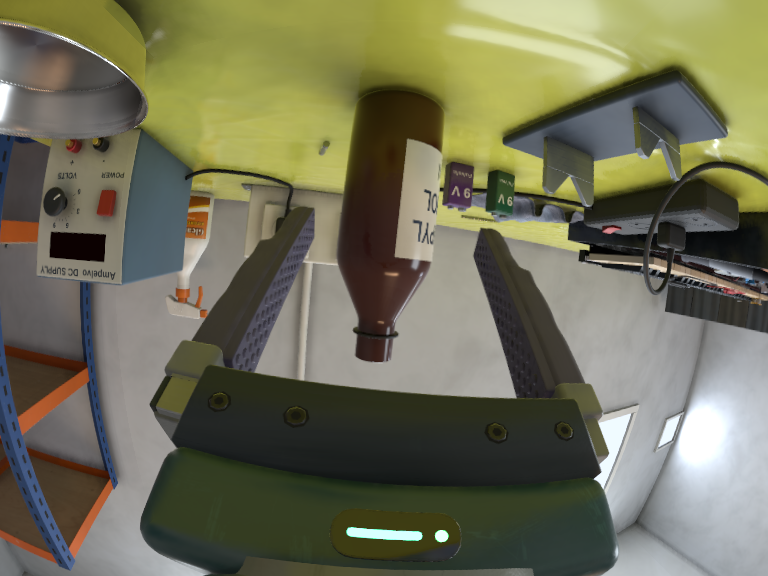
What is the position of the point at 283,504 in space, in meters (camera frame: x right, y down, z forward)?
(-0.015, 0.032, 0.042)

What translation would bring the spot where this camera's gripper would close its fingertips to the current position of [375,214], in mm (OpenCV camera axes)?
(-11, -13, 19)

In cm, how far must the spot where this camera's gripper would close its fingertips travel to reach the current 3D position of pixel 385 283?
3.7

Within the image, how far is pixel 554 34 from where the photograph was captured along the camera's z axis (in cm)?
10.2

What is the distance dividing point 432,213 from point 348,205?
5.0 cm

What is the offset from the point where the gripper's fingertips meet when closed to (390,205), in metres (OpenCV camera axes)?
(-0.003, -0.017, 0.017)

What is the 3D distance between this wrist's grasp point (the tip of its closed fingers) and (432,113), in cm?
8.2

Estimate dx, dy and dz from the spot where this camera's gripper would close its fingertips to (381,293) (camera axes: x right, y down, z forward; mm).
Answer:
(-8, 31, 30)

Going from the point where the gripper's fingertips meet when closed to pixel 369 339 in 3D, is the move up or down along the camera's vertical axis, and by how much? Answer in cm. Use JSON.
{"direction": "down", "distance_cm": 6.0}

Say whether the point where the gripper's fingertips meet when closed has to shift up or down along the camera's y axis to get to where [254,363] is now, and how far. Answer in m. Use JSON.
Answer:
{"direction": "down", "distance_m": 0.051}

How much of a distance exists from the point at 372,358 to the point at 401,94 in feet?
0.528

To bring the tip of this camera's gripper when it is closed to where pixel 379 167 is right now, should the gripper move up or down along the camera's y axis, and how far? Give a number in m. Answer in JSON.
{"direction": "up", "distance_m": 0.039}

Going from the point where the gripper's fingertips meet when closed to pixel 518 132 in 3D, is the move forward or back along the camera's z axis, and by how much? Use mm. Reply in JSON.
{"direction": "forward", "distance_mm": 43}

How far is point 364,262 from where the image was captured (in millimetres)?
188

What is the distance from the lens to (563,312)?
1.107 meters

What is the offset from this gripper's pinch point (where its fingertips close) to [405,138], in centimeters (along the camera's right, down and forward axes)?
(0.6, -5.7, 1.4)

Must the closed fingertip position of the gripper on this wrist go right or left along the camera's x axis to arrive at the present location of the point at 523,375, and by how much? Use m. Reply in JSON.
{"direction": "right", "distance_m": 0.036}

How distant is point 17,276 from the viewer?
0.599 m

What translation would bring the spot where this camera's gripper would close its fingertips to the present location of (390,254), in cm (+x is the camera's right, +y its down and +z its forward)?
(-0.3, 1.0, 2.0)
